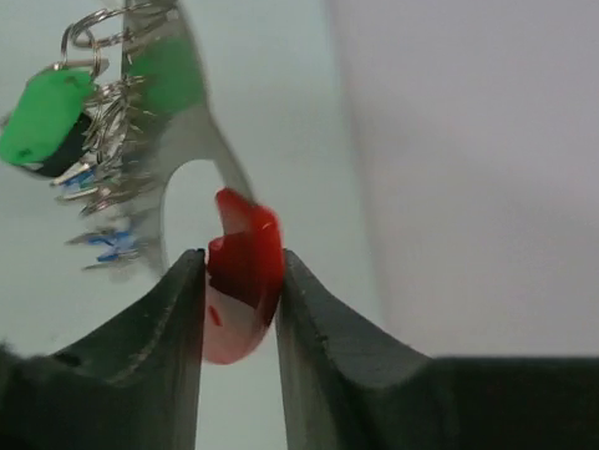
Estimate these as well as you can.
Input: From the viewpoint of this shot, is pixel x=346, y=327 under 0.04 m away?
Output: No.
Input: What's the camera's distance to pixel x=9, y=348? Give it in meters. Round it.
Output: That's 0.37 m.
Input: Measure pixel x=456, y=89 to pixel x=346, y=327, straight line. Give it in meters. Round it.
Output: ~0.60 m
Input: What's the distance from my viewpoint to pixel x=304, y=79? Give it in meters. Round it.
Output: It's about 0.68 m away.
